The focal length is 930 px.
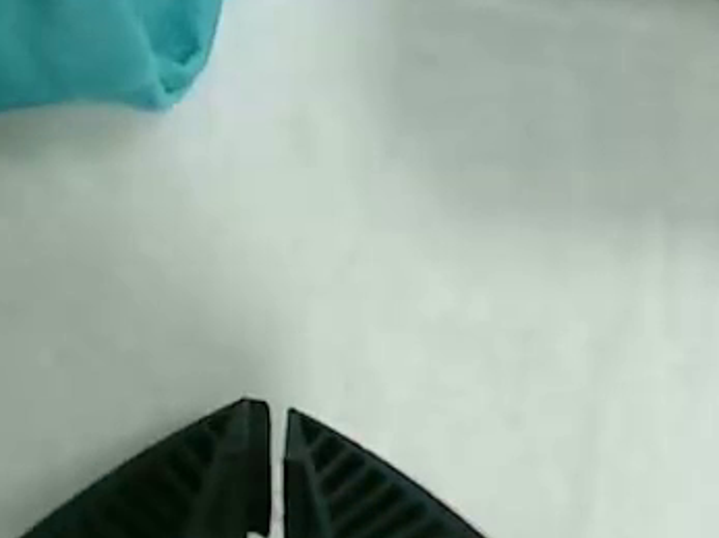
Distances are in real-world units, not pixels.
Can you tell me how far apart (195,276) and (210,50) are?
0.097 ft

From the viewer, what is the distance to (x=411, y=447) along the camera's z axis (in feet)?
0.424

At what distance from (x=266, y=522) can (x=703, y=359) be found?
6.6 centimetres

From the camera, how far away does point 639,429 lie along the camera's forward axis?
0.439 feet

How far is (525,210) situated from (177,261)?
48mm

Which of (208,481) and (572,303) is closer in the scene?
(208,481)

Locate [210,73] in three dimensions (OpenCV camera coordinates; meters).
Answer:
(-0.020, -0.026, 0.124)

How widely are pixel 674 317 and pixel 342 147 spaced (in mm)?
53

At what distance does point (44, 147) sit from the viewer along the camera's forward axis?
121mm

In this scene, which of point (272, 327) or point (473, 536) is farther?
point (272, 327)

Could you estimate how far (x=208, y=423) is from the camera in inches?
4.62

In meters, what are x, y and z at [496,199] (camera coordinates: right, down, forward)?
(0.019, -0.010, 0.130)

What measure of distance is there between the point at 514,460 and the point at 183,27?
0.241 ft

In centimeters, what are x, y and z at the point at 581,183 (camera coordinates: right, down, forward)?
(3.1, -1.2, 13.2)

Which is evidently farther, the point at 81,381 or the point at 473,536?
the point at 81,381

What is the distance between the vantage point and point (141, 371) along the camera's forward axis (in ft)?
0.405

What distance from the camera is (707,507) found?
136 millimetres

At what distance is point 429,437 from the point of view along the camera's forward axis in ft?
0.425

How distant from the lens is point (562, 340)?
0.132 m

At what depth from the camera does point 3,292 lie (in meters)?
0.120

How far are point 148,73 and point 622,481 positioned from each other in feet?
0.280
